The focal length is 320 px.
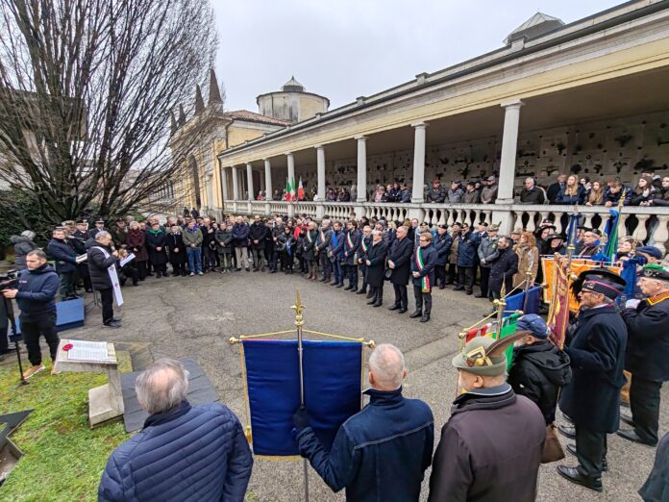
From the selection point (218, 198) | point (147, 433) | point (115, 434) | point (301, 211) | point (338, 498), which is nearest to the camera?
point (147, 433)

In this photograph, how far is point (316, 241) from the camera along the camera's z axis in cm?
1041

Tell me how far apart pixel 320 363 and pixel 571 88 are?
31.4ft

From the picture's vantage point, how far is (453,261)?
9.14 metres

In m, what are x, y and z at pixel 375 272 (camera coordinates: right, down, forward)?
(0.99, 0.52, 7.88)

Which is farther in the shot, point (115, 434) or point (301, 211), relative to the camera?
point (301, 211)

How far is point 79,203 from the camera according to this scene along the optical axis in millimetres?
9023

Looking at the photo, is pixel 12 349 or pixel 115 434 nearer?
pixel 115 434

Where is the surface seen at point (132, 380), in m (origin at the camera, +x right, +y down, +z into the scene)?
(-2.84, 1.81, 4.55)

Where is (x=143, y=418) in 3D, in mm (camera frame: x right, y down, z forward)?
(-2243, 1972, 3814)

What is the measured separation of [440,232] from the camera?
8789mm

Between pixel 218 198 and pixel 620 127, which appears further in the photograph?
pixel 218 198

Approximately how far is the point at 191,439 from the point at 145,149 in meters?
9.49

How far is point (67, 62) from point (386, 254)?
8621 mm

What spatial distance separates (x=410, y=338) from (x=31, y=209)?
38.6ft

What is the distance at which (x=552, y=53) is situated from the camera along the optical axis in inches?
314

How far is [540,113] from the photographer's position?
415 inches

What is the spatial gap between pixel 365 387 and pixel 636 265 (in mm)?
4458

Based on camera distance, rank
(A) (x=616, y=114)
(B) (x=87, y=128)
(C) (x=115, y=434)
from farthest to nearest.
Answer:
(A) (x=616, y=114), (B) (x=87, y=128), (C) (x=115, y=434)

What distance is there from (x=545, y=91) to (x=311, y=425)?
978 centimetres

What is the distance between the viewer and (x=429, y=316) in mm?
6836

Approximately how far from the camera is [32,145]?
303 inches

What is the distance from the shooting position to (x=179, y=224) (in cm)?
1229
